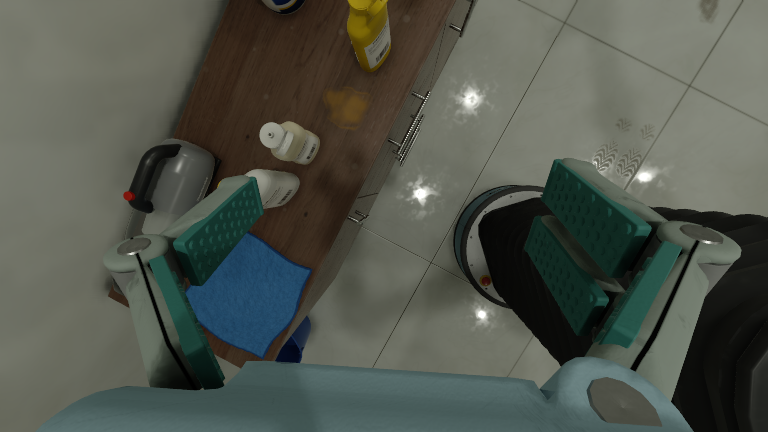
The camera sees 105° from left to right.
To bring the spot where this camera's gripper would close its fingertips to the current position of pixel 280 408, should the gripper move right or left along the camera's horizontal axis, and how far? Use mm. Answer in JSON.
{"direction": "left", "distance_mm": 18}

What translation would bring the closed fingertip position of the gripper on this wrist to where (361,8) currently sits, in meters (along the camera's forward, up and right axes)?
(0.281, 0.280, -0.037)

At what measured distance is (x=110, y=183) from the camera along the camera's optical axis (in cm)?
58.5

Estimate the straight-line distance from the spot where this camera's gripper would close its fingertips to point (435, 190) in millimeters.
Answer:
1306

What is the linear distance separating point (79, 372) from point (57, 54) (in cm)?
78.3

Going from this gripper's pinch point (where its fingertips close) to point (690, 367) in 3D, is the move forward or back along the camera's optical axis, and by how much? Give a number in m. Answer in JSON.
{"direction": "forward", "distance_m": 0.177}

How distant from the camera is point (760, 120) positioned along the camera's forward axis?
1.28m

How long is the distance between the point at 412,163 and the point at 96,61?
1107mm

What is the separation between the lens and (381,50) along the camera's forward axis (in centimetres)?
54.6

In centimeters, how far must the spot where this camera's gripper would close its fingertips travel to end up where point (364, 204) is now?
86.5

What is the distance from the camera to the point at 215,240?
101 millimetres

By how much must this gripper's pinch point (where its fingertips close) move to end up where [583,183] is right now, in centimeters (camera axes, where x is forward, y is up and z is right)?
(-3.2, 0.4, 6.0)

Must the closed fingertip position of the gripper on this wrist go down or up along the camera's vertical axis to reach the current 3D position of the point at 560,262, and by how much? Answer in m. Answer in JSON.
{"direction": "down", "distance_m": 0.024}

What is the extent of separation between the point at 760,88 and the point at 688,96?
28.5 cm

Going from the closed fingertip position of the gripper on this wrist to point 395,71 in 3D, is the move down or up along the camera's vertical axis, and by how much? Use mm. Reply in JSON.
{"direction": "up", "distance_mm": 286}

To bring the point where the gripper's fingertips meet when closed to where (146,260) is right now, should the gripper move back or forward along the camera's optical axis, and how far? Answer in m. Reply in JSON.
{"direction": "back", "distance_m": 0.049}

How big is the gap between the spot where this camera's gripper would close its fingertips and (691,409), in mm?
432

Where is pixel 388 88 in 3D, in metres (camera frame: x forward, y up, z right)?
(0.607, 0.260, 0.009)

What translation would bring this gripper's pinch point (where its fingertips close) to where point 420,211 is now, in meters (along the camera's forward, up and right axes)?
(1.294, 0.015, 0.169)

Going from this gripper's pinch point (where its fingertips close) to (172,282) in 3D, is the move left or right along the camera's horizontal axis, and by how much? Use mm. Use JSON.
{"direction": "left", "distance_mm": 58}
